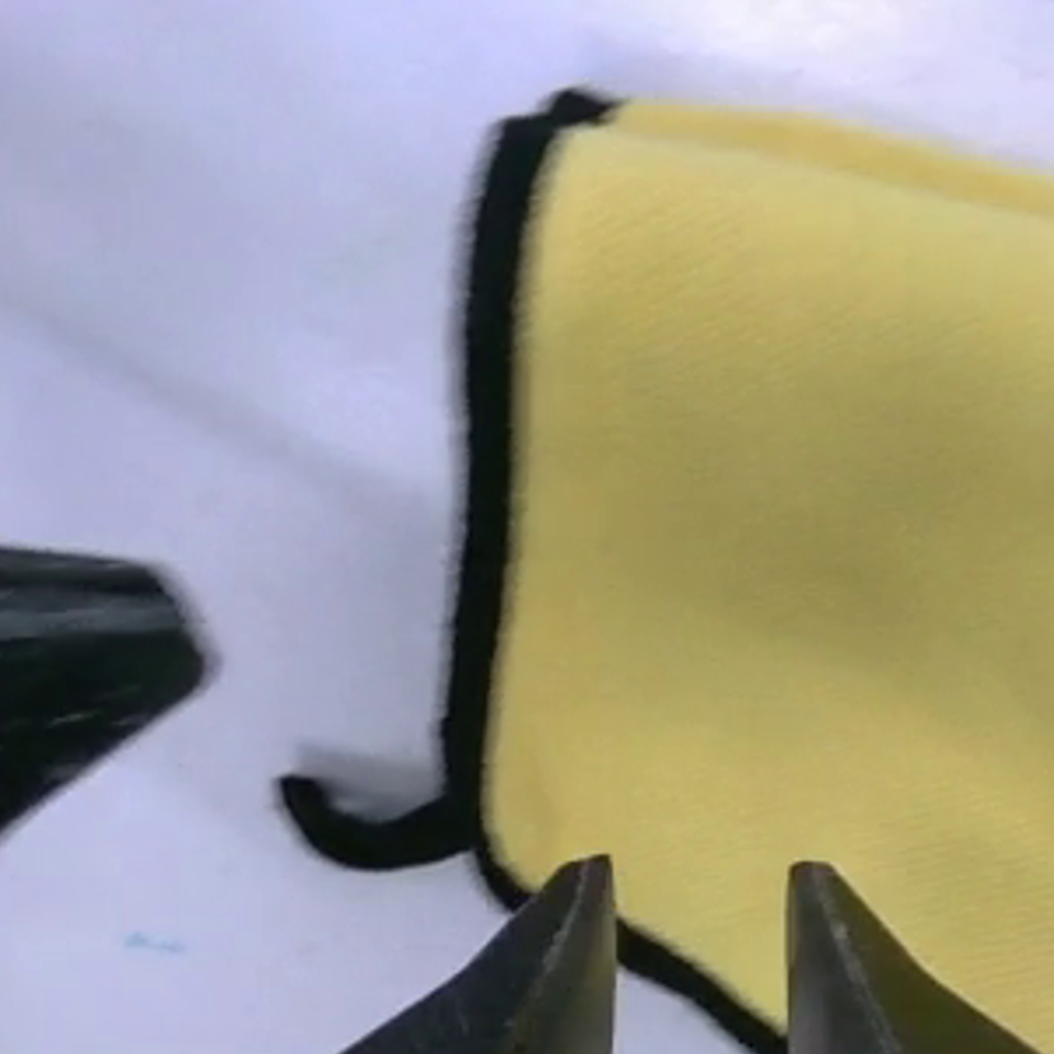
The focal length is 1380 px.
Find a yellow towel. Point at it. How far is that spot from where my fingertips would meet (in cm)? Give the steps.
Where the fingertips would meet: pixel (698, 895), depth: about 14.9 cm
Yellow towel: pixel (968, 530), depth: about 20.0 cm
Ahead = object depth - fingertip depth = 20.0 - 14.9 = 5.1 cm
Right of the fingertips: about 3.9 cm
Down from the fingertips: about -4.7 cm
Distance = sqrt(ahead^2 + right^2 + down^2) = sqrt(5.1^2 + 3.9^2 + (-4.7)^2) = 8.0 cm
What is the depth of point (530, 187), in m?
0.190
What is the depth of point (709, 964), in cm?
24.7
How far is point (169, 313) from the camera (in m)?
0.262
